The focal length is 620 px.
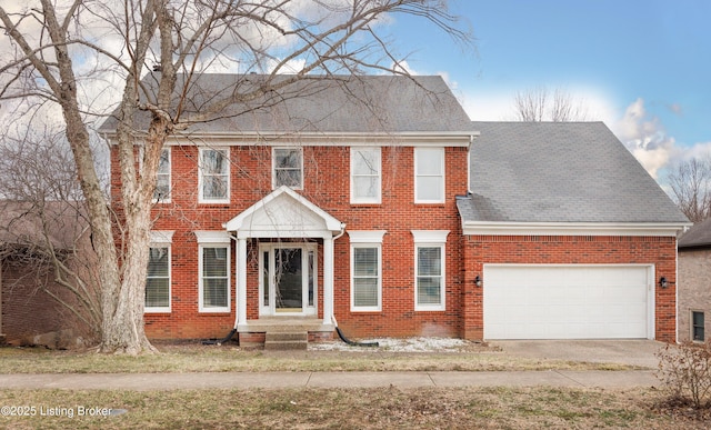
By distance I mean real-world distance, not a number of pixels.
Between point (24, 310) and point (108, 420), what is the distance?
1441 cm

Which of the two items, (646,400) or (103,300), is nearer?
(646,400)

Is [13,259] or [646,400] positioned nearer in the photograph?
[646,400]

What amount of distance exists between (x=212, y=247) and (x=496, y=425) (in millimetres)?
11802

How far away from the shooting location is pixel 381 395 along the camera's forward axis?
27.5 feet

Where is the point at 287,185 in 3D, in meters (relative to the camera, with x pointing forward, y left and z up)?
(17.31, 1.92, 0.84)

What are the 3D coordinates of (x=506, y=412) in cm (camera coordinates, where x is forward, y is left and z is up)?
(752, -184, -241)

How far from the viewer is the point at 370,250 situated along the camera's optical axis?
17375 millimetres

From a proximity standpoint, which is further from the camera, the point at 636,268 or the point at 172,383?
the point at 636,268

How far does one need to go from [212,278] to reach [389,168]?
5835 mm

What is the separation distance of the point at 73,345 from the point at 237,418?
12225 millimetres

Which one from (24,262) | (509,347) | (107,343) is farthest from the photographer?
(24,262)

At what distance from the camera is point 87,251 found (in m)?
18.2

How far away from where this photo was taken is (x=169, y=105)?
1296 cm

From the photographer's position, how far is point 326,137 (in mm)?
16938

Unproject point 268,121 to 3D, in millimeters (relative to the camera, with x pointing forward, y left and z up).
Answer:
(17281, 2443, 2615)

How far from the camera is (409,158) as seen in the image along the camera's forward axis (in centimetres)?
1739

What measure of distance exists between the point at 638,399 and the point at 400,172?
33.2 ft

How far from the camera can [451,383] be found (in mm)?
9227

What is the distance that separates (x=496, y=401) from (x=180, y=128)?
8436mm

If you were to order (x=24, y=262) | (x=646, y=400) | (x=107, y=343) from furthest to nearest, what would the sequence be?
(x=24, y=262) > (x=107, y=343) > (x=646, y=400)

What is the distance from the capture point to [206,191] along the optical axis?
17.4 meters

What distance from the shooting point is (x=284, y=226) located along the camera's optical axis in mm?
16328
